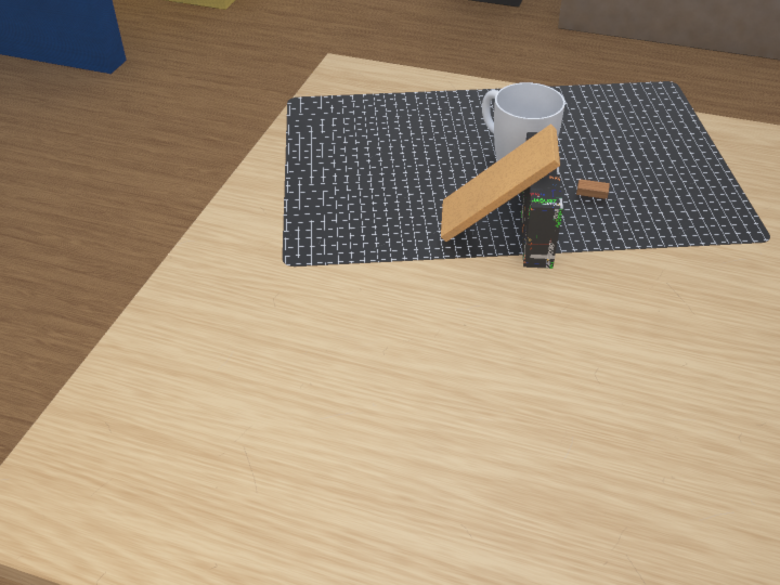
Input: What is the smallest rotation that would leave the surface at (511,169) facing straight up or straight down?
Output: About 44°
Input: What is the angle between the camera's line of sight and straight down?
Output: About 47°
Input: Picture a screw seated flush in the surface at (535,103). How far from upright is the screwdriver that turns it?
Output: About 87°
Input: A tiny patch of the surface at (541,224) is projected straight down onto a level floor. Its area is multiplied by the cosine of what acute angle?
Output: About 90°
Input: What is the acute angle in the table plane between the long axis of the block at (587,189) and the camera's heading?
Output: About 75°
